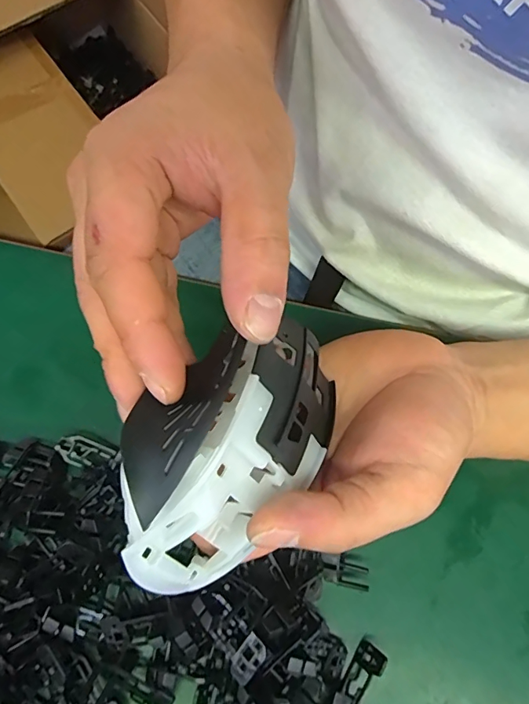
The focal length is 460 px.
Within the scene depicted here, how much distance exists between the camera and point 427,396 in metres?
0.196

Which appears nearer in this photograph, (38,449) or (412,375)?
(412,375)

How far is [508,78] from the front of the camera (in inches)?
8.55

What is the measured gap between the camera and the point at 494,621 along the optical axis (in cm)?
26.0

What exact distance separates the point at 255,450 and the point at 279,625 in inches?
4.36

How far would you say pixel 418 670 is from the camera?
0.247m

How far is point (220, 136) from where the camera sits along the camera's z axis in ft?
0.567

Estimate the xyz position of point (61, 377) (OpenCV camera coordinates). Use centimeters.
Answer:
(-13.0, 1.6, 29.6)

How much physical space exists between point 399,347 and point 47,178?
70.4cm

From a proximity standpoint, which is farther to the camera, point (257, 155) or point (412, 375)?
point (412, 375)

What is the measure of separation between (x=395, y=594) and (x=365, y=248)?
0.214m

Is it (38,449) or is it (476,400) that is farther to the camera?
(38,449)

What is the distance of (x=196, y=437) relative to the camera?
0.496 feet

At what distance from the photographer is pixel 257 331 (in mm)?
165

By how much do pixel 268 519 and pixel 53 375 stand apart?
20.0cm

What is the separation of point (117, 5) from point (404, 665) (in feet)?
3.627

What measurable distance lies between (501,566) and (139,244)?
10.54 inches

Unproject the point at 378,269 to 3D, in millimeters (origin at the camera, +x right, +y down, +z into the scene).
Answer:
(78, -57, 317)

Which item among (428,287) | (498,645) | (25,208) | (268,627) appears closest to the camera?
(268,627)

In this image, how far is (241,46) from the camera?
0.207 meters

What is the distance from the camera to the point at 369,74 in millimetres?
265

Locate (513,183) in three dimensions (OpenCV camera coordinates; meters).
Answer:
(0.129, -0.087, 0.240)

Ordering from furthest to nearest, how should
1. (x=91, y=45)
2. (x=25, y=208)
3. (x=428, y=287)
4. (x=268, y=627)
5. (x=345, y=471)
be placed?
(x=91, y=45)
(x=25, y=208)
(x=428, y=287)
(x=268, y=627)
(x=345, y=471)
